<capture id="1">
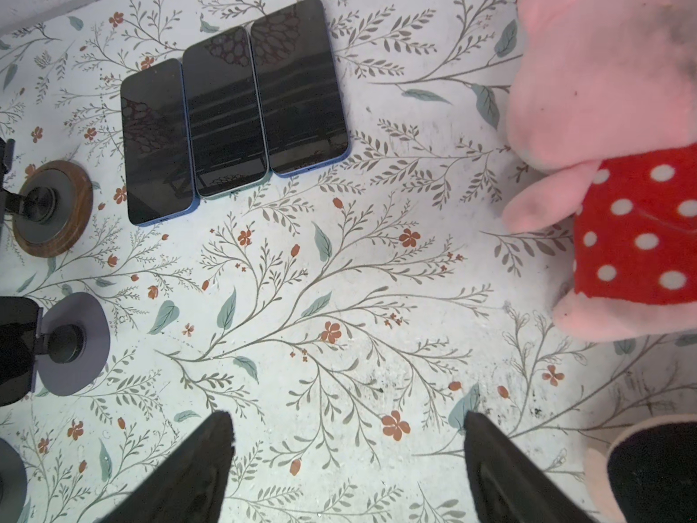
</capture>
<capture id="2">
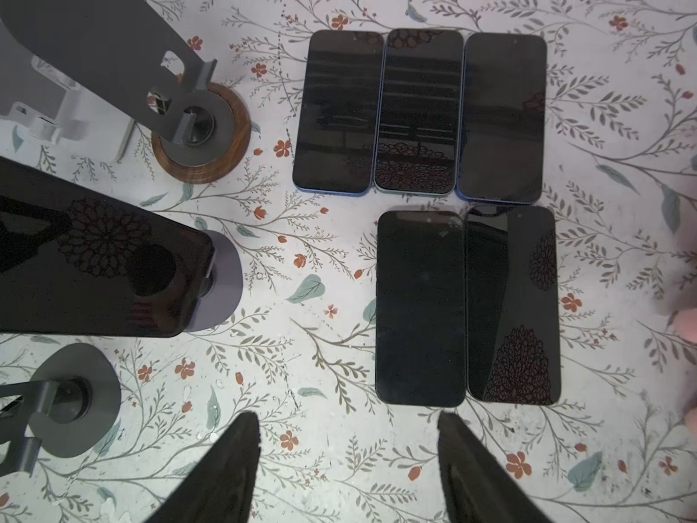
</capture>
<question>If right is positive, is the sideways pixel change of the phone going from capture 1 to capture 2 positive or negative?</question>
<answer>positive</answer>
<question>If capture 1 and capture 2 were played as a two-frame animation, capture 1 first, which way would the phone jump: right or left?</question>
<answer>right</answer>
